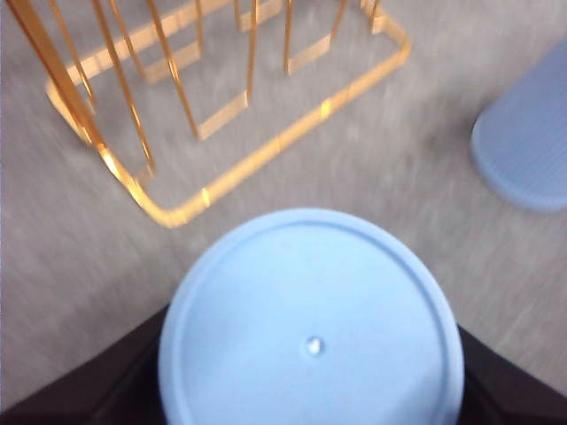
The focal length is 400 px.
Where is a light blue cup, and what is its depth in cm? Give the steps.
Location: (307, 320)
Edges: (166, 316), (453, 316)
Span in pixels = 453 − 166 = 287 px
Actual span ≈ 5.4 cm
Depth = focal length × actual span ÷ span in pixels = 400 × 5.4 ÷ 287 = 7.5 cm
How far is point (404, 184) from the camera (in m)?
0.26
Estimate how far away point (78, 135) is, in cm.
25.4
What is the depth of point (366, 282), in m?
0.08
